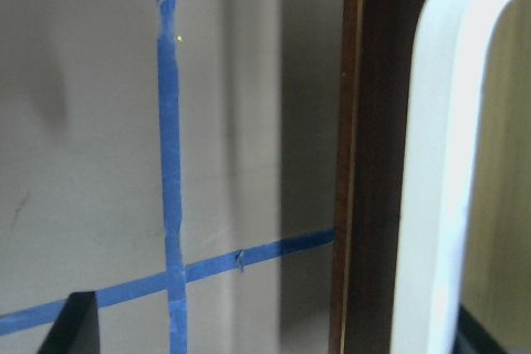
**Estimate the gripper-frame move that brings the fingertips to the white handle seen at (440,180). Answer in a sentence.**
Move 4.8 cm to the right, 4.3 cm up and 2.1 cm back.

